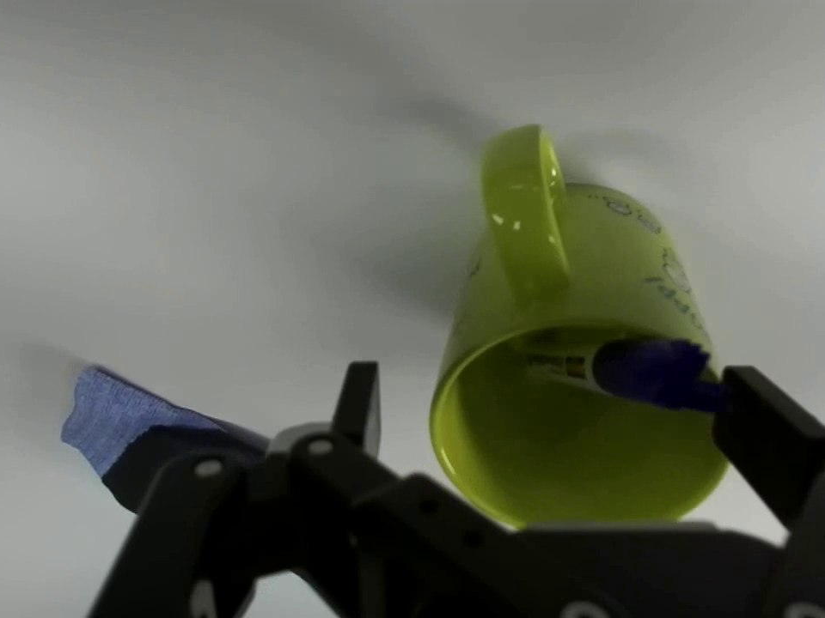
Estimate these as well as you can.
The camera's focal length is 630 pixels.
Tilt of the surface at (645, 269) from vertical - 3°
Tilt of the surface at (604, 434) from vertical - 4°
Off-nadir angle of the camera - 36°
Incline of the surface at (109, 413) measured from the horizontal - 7°
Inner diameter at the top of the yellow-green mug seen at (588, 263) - 8.0 centimetres
